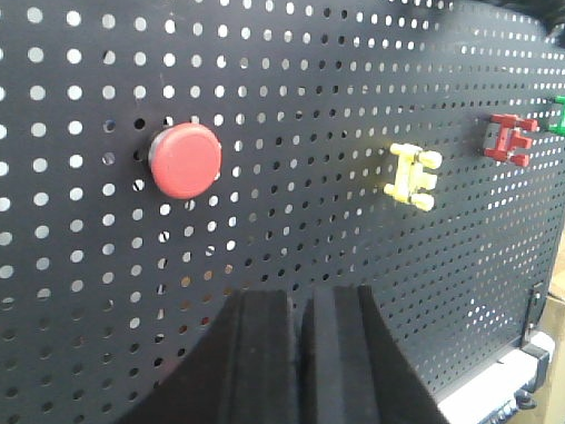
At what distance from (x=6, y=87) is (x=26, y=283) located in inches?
3.54

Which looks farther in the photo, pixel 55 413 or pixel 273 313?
pixel 55 413

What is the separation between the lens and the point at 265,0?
11.74 inches

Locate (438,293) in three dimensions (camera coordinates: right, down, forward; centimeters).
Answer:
(15.8, 8.2, 55.6)

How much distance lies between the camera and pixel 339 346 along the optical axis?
9.2 centimetres

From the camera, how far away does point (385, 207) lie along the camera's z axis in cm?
44.3

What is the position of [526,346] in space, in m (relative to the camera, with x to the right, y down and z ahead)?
(0.346, 0.190, 0.781)

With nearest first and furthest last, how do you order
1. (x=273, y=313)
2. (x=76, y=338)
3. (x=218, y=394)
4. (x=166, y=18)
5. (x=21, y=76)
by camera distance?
(x=218, y=394) < (x=273, y=313) < (x=21, y=76) < (x=166, y=18) < (x=76, y=338)

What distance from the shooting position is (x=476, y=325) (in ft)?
2.125

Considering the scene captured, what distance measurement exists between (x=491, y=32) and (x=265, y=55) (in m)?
0.266

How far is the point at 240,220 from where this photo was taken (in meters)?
0.338

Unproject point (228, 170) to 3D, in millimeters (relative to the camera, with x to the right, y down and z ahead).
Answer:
(-31, -24, 318)

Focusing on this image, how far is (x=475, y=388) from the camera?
67.1 cm

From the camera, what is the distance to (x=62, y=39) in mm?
235

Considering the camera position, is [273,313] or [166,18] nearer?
[273,313]

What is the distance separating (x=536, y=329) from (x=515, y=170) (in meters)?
0.323

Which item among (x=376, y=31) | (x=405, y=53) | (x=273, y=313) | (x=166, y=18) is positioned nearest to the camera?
(x=273, y=313)

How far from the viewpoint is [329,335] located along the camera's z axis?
0.312 ft

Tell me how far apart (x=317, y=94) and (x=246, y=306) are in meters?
0.264

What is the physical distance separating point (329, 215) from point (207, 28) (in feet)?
0.552

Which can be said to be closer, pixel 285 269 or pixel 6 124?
pixel 6 124

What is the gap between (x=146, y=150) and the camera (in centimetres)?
27.8
